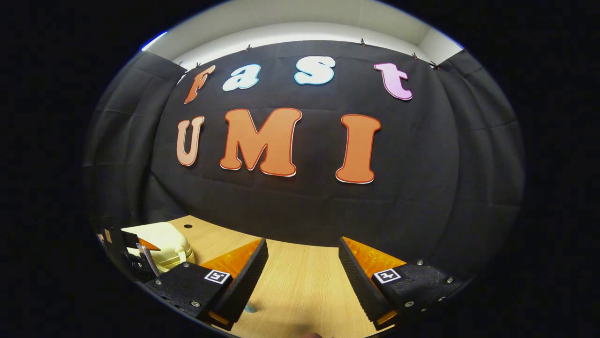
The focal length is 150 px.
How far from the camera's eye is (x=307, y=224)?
2.116 feet

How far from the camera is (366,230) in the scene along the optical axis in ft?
2.01

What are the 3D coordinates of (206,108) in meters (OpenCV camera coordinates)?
(-0.554, -0.418, 0.656)

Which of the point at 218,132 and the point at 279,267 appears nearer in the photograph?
the point at 279,267

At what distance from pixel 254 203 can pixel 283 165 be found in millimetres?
244

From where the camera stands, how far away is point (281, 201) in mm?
637

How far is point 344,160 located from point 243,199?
49.4 centimetres

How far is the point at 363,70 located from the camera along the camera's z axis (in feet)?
1.71

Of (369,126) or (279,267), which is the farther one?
(369,126)

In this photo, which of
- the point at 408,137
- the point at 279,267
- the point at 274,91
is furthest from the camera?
the point at 274,91

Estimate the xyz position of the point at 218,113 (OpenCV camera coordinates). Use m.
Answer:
(-0.442, -0.351, 0.640)

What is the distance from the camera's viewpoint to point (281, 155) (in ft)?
1.97

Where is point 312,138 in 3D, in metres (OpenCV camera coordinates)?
(0.038, -0.155, 0.581)

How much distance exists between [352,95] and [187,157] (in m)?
0.93

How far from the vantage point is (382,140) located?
1.814 feet

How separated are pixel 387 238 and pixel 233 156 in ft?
2.83

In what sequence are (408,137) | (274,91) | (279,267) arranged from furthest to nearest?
(274,91) → (408,137) → (279,267)

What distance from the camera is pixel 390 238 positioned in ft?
1.96

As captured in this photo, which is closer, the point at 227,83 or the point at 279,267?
the point at 279,267

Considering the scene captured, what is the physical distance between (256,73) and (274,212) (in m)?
0.81

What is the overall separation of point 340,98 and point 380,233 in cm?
71.3

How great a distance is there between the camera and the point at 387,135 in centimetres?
54.8

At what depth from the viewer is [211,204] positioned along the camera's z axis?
0.70 metres
